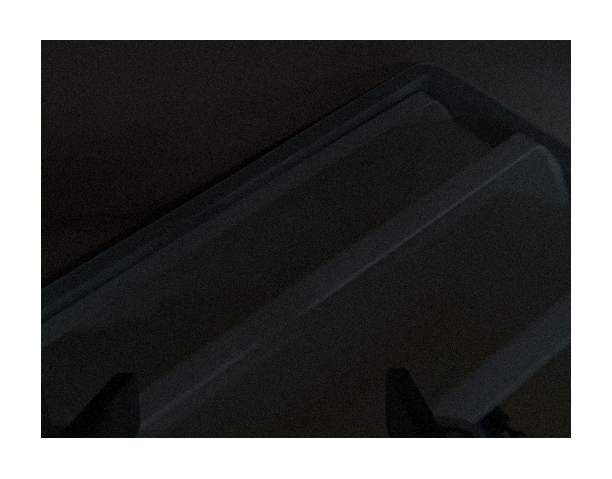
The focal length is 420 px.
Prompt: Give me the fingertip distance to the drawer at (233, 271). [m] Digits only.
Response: 0.08

